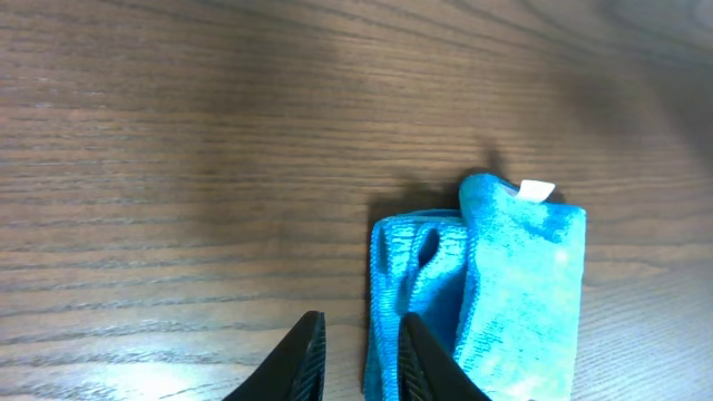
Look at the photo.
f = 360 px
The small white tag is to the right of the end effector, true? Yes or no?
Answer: Yes
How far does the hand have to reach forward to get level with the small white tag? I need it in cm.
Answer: 14.6 cm
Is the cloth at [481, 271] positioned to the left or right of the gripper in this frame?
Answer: Right
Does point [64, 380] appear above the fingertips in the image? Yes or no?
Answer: No
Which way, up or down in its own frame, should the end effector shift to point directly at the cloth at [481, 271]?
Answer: Down
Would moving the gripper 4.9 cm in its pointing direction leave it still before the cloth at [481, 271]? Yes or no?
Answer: Yes
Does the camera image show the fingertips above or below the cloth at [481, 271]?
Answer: Below
